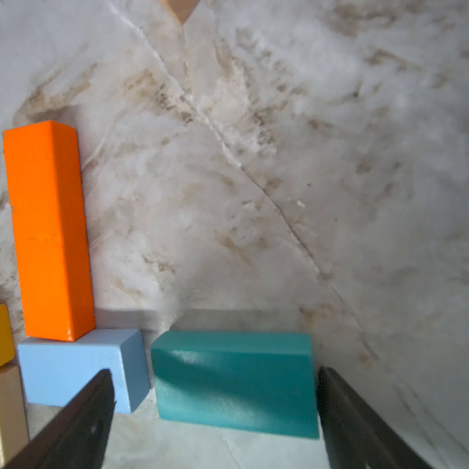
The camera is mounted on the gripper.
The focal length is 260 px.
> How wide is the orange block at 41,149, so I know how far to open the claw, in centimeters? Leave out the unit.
3.1
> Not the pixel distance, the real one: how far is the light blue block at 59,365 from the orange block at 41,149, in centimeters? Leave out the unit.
8.8
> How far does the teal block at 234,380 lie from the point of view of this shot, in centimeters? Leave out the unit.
9.1
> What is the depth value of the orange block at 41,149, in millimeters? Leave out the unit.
110
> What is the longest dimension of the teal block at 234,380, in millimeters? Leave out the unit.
58
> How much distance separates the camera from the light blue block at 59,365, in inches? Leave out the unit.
4.6
